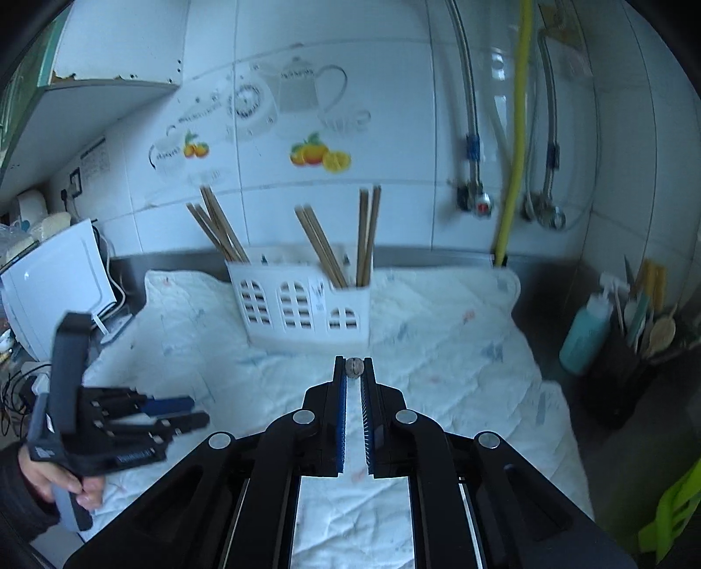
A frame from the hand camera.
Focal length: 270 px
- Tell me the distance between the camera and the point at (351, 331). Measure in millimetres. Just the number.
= 367
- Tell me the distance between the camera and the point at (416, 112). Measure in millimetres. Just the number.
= 331
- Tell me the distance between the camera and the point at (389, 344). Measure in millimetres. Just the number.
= 397
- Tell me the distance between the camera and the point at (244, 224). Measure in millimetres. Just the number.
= 462
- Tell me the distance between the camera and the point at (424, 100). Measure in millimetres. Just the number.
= 318
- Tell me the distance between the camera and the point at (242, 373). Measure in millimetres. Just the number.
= 350
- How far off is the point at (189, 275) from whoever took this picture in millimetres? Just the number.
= 490
